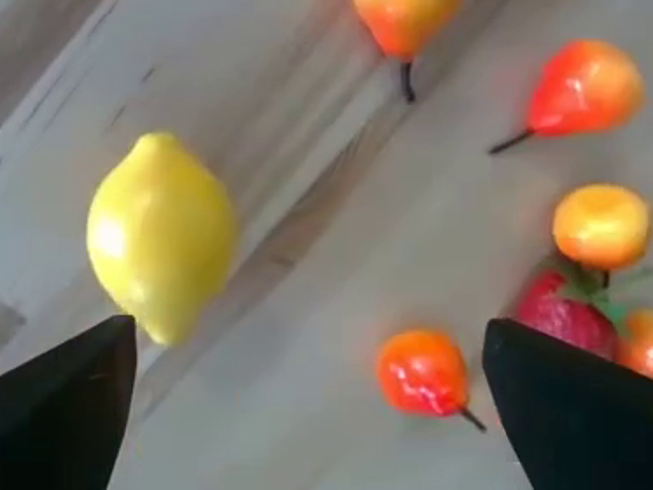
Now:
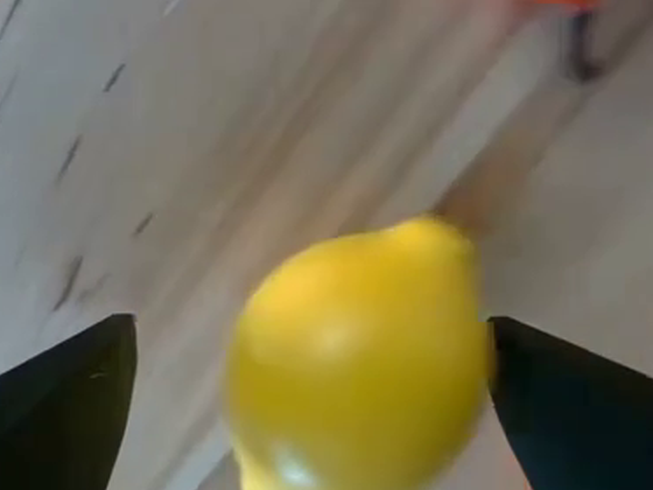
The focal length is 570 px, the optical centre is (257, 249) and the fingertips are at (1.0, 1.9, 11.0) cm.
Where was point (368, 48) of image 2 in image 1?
[295, 72]
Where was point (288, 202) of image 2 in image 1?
[244, 156]
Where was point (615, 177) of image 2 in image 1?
[424, 160]
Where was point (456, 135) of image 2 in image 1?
[339, 127]
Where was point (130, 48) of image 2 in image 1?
[161, 55]
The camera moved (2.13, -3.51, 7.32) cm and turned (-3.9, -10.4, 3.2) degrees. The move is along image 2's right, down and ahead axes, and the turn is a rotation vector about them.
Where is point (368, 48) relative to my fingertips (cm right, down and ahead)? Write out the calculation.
Match in image 1: (295, 72)
Lens distortion: small
Corrected for the turn = (295, 72) rotated by (3.9, 10.4, -3.2) degrees = (392, 18)
Shift in y = 18 − 48 = -30 px
Pixels from centre = 18 − 249 = -231 px
Depth = (focal length × move down − pixels from centre × move ahead) / shift = (570 × (-3.51) − (-231) × 7.32) / (-30) = (-2000.7 − (-1690.92)) / (-30) = -309.78 / (-30) = 10.3 cm
Right of the camera = (x − centre x) × depth / focal length = (368 − 257) × 10.3 / 570 = 2.0 cm
Down from the camera = (y − centre y) × depth / focal length = (48 − 249) × 10.3 / 570 = -3.6 cm
Offset = (right, down, depth) − fingertips = (2.0, -3.6, 10.3) − (1.0, 1.9, 11.0) = (1.0, -5.5, -0.7) cm
Is that point where the fingertips would close? no
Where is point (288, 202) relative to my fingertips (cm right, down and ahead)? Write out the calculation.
Match in image 1: (244, 156)
Lens distortion: small
Corrected for the turn = (244, 156) rotated by (3.9, 10.4, -3.2) degrees = (342, 112)
Shift in y = 112 − 202 = -90 px
Pixels from centre = 112 − 249 = -137 px
Depth = (focal length × move down − pixels from centre × move ahead) / shift = (570 × (-3.51) − (-137) × 7.32) / (-90) = (-2000.7 − (-1002.84)) / (-90) = -997.86 / (-90) = 11.1 cm
Right of the camera = (x − centre x) × depth / focal length = (288 − 257) × 11.1 / 570 = 0.6 cm
Down from the camera = (y − centre y) × depth / focal length = (202 − 249) × 11.1 / 570 = -0.9 cm
Offset = (right, down, depth) − fingertips = (0.6, -0.9, 11.1) − (1.0, 1.9, 11.0) = (-0.4, -2.8, 0.1) cm
Is that point where the fingertips would close? no
